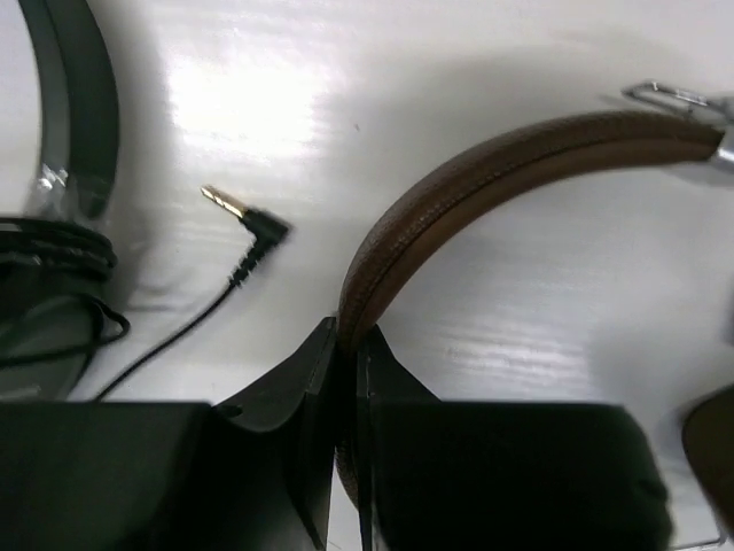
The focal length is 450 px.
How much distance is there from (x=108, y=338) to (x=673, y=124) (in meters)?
0.17

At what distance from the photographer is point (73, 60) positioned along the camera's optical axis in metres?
0.10

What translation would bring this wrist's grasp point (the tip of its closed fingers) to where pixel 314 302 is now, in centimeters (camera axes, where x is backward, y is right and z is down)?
(0.1, -1.1, -0.9)

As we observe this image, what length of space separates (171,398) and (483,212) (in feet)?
0.41

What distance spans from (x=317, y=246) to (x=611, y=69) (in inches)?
3.95

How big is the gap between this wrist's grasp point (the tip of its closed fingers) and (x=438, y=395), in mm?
41

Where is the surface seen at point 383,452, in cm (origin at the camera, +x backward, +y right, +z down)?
(-3.2, 0.1, 1.2)

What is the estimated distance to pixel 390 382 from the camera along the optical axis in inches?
3.56

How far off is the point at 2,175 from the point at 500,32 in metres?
0.15

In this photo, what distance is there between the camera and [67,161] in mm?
106

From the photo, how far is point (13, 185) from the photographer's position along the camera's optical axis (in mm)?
133

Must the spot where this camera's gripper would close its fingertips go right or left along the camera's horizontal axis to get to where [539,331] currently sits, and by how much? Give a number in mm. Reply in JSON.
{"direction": "right", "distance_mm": 64}

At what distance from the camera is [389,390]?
86 mm

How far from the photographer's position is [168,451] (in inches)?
1.26

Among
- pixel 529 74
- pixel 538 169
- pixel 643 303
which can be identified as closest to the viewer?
pixel 538 169

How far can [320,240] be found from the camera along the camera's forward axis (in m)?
0.14

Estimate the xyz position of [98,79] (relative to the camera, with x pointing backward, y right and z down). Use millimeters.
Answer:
(-113, -68, -51)

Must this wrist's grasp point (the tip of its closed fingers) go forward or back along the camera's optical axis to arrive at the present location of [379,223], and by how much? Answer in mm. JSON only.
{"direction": "back", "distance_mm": 22}

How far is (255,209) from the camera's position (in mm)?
137

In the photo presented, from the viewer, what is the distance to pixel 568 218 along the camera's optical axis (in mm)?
141

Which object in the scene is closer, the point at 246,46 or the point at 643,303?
the point at 246,46

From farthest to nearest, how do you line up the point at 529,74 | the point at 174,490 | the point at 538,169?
the point at 529,74 → the point at 538,169 → the point at 174,490

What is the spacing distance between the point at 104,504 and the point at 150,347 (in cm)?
13.5

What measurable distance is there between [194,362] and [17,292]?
61 mm

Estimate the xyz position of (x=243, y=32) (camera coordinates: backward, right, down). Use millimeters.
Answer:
(-124, -34, -68)

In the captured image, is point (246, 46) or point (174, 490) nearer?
point (174, 490)

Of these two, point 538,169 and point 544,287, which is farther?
point 544,287
